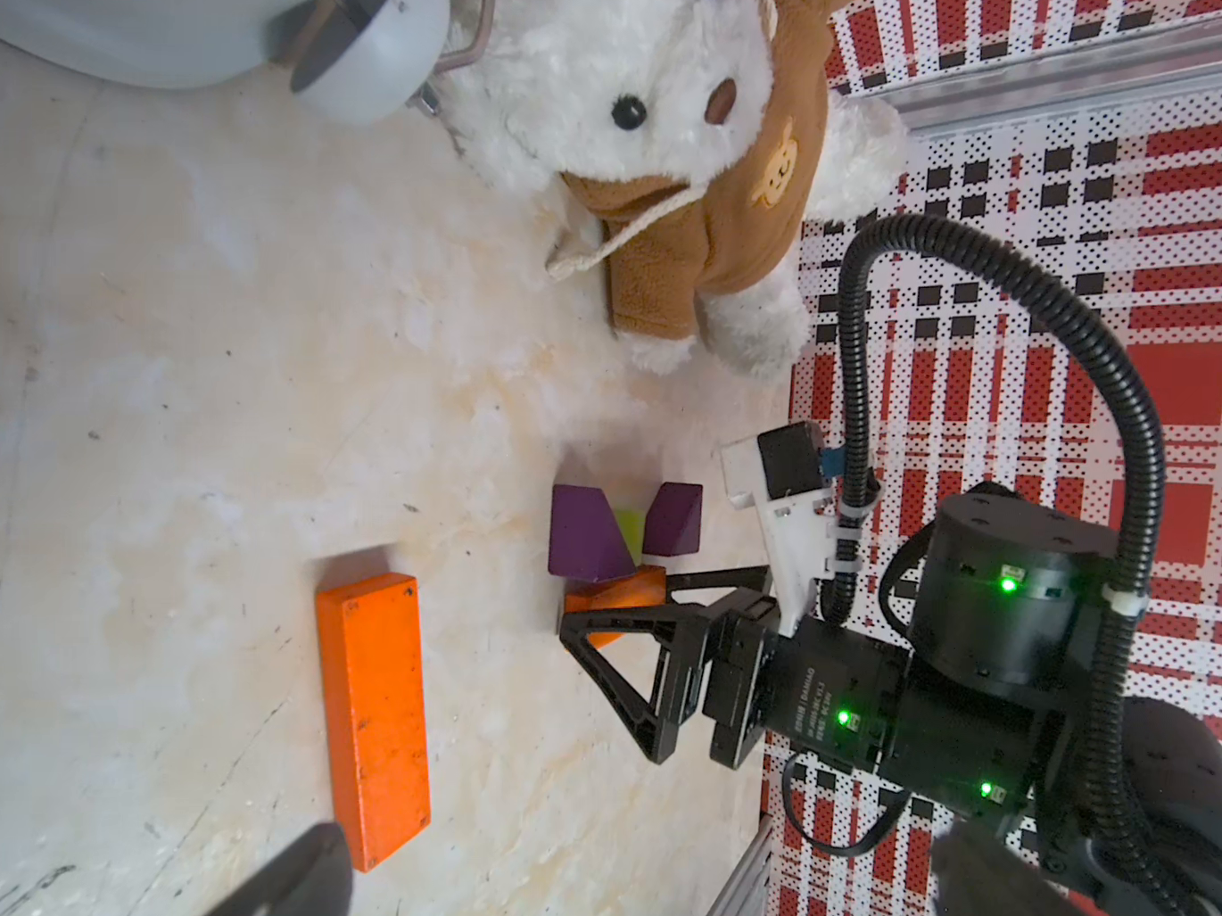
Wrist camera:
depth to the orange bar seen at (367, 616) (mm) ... 192
